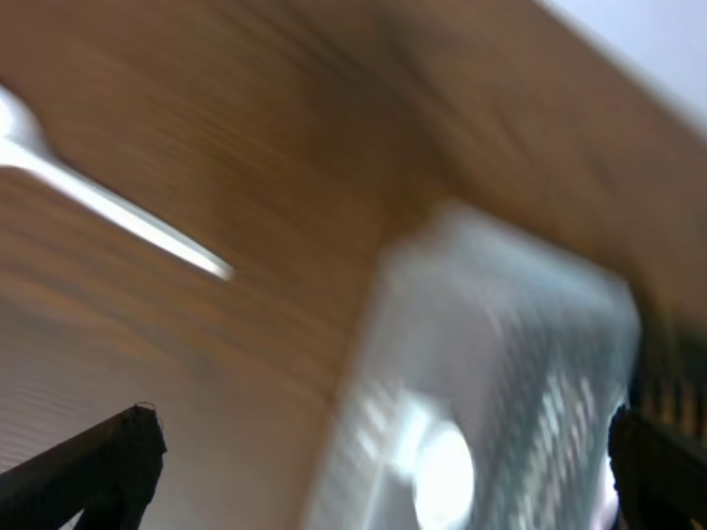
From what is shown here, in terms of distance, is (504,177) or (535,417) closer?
(535,417)

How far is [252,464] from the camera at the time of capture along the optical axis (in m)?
0.267

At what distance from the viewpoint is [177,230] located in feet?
0.862

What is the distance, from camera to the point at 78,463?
75 millimetres

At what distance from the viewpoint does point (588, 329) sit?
27.3 cm

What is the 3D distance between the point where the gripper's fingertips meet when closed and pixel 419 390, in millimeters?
219

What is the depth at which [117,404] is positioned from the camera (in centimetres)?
24.6

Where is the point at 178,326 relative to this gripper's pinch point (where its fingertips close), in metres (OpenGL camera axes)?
(-0.097, 0.001, -0.164)

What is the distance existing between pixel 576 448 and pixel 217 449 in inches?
7.70

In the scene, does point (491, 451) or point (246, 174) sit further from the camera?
point (491, 451)

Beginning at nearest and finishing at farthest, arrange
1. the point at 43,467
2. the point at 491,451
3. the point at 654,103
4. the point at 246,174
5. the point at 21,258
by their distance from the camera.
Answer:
the point at 43,467
the point at 21,258
the point at 246,174
the point at 491,451
the point at 654,103

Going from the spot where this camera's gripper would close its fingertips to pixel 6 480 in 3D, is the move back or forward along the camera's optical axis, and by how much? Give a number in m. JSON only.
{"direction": "back", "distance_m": 0.028}

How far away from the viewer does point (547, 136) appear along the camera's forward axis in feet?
1.201

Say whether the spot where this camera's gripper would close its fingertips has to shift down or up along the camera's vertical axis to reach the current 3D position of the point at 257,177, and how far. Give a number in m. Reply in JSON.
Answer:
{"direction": "up", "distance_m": 0.085}

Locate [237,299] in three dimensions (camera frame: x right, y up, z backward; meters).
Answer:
(-0.064, -0.019, -0.272)

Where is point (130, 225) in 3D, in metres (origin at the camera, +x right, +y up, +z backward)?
(-0.116, 0.020, -0.254)

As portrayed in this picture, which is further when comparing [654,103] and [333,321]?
[654,103]

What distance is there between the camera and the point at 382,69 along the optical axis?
1.042ft

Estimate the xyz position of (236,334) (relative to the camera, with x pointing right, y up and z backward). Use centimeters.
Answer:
(-6.5, -3.9, -27.0)

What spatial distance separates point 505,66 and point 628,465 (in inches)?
13.26

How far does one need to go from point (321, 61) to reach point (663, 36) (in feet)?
0.882

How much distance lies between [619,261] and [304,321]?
27.1 cm

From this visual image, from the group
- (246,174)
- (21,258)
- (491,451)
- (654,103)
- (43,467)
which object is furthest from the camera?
(654,103)

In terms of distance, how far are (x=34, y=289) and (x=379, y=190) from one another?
194 millimetres

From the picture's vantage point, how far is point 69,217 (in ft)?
0.804

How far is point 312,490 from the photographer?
0.277m

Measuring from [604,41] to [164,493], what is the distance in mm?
448
